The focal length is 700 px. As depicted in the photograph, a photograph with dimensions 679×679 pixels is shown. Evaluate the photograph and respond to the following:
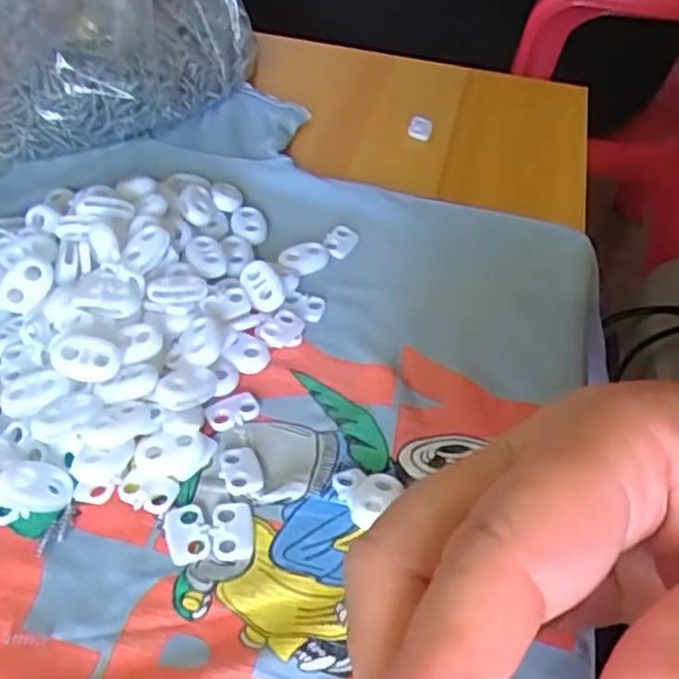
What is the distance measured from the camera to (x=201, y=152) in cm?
35.4

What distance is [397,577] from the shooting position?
0.396 ft

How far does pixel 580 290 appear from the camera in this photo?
300 millimetres

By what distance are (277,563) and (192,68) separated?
0.259 metres

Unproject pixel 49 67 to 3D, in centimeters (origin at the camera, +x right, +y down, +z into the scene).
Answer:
(-13.3, -12.5, 32.1)

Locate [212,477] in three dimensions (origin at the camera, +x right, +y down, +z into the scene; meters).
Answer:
(-0.041, 0.045, 0.227)

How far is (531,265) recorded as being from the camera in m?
0.307

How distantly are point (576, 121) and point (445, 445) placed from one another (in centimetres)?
30.5

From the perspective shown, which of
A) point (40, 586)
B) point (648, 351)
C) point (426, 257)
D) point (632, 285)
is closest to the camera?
point (40, 586)

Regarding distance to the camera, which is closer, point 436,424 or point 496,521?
point 496,521

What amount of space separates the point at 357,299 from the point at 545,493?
0.187 metres

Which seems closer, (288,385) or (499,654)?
(499,654)

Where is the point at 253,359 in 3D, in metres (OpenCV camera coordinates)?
(-0.032, 0.007, 0.258)

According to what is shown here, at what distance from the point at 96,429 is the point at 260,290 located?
0.085 meters

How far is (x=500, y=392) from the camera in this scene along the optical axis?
10.26 inches

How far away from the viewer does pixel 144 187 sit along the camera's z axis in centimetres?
30.0

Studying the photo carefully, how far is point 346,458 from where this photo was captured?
234 mm

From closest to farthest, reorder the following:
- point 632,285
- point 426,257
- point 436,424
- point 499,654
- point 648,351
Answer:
point 499,654 < point 436,424 < point 426,257 < point 648,351 < point 632,285

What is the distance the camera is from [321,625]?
19.5cm

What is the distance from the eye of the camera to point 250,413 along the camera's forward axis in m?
0.244

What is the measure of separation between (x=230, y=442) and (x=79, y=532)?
0.178 ft

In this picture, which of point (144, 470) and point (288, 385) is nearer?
point (144, 470)

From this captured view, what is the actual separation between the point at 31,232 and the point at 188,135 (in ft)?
0.378
